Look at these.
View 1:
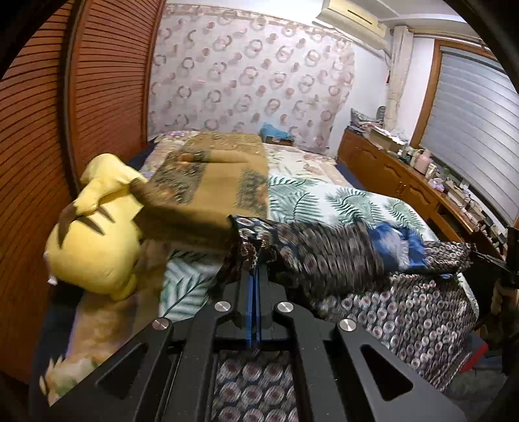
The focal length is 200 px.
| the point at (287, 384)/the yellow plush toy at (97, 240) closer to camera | point at (287, 384) |
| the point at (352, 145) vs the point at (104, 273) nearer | point at (104, 273) |
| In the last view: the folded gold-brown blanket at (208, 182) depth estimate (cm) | 28 |
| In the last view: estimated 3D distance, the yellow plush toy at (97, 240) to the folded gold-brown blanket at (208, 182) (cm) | 27 |
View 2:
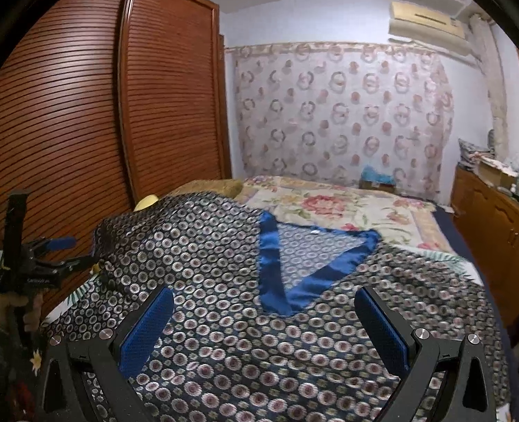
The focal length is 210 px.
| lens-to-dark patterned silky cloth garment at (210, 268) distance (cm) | 32 |
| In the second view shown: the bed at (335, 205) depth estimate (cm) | 114 |
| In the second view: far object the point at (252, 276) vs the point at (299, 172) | point at (299, 172) |
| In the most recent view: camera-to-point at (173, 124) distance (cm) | 99 |
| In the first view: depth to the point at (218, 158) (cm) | 32 |
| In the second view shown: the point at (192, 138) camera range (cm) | 114 |
